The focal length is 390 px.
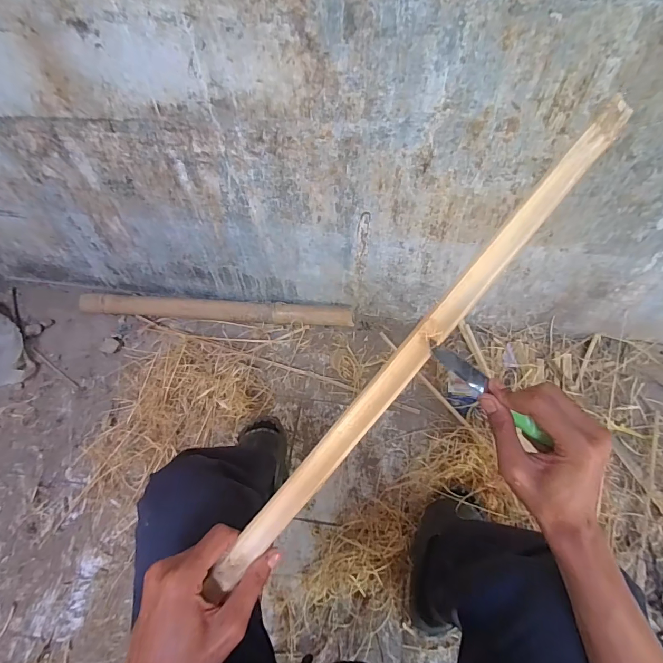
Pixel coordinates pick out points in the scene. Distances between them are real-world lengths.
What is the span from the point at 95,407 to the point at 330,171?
3.081 ft

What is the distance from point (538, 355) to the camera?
45.39 inches

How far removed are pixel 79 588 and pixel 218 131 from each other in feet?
3.503

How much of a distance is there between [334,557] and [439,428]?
0.407 metres

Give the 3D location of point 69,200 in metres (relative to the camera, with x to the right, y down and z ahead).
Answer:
(-0.700, -0.350, 1.052)

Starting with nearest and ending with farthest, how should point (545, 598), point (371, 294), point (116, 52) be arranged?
point (545, 598)
point (116, 52)
point (371, 294)

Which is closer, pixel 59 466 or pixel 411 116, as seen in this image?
pixel 411 116

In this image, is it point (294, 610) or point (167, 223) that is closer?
point (294, 610)

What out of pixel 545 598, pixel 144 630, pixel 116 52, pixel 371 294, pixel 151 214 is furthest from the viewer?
pixel 371 294

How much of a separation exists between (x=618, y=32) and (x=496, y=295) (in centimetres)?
63.1

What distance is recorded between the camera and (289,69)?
0.699 m

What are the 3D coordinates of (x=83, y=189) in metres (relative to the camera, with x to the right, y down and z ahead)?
(-0.638, -0.367, 1.012)

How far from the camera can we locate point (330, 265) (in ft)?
3.617

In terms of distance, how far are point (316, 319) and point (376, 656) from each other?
0.826 metres

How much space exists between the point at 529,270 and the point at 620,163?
0.313 m

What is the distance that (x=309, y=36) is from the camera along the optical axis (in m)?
0.652

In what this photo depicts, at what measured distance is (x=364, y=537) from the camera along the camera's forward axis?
2.952 ft

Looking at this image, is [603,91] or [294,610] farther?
[294,610]

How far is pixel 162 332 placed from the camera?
4.193 feet

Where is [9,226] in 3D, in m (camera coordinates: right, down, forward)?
(-0.967, -0.315, 1.180)

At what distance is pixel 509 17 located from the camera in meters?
0.593

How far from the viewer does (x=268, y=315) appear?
1241 mm

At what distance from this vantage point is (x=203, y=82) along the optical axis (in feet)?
2.433
